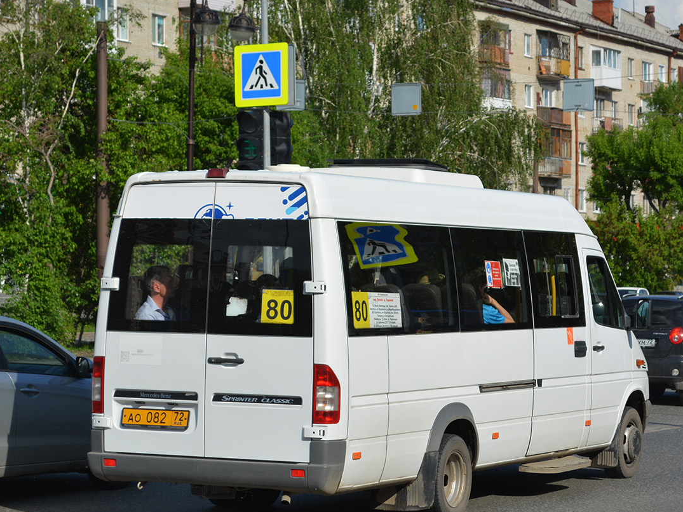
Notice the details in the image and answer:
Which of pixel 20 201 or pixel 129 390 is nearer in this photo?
pixel 129 390

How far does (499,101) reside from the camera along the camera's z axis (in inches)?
2395

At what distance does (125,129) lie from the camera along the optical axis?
29202mm

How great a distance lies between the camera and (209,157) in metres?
31.9

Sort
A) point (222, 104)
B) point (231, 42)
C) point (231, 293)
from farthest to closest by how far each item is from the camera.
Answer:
point (231, 42) > point (222, 104) > point (231, 293)

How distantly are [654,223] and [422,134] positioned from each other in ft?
64.4

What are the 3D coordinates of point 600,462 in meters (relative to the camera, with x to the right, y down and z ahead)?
(2.28, 1.82, 10.90)

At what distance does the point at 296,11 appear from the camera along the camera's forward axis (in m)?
42.5

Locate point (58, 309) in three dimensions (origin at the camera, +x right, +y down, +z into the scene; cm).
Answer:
(-540, 103, 2396)

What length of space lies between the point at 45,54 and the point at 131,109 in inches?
93.5

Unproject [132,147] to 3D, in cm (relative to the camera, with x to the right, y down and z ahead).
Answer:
(-488, -253, 2916)

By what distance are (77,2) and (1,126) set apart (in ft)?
12.8

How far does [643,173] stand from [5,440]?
2309 inches

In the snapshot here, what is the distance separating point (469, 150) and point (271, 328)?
1482 inches

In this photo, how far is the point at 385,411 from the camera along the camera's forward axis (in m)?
8.10

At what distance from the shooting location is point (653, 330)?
17.9 m

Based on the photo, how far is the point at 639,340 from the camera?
17972 millimetres

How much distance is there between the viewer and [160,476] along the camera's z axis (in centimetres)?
811

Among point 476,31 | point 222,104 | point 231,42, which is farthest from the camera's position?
point 476,31

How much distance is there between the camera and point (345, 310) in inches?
311

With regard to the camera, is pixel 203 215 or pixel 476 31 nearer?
pixel 203 215

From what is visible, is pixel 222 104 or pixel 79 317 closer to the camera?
pixel 79 317

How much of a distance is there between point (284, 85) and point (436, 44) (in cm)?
2890
